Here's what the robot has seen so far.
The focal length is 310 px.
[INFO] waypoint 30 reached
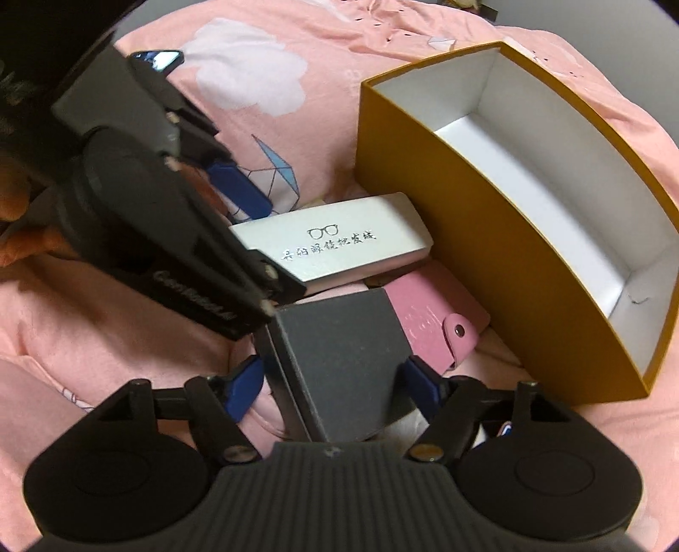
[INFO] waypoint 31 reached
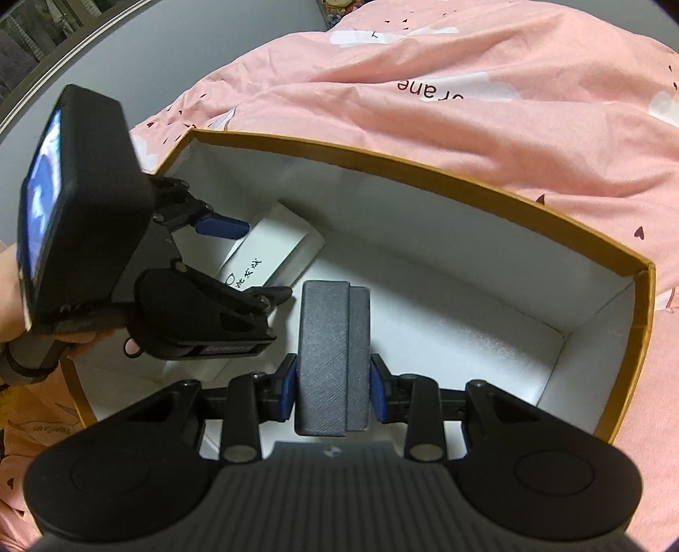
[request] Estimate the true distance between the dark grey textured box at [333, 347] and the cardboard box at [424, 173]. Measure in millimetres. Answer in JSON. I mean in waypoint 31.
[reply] {"value_mm": 80}
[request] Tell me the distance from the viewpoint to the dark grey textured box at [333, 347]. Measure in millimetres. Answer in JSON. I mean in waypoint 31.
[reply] {"value_mm": 127}
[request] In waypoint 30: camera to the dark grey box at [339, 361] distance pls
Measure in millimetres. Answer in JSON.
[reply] {"value_mm": 128}
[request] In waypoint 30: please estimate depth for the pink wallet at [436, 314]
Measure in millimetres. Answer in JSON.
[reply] {"value_mm": 213}
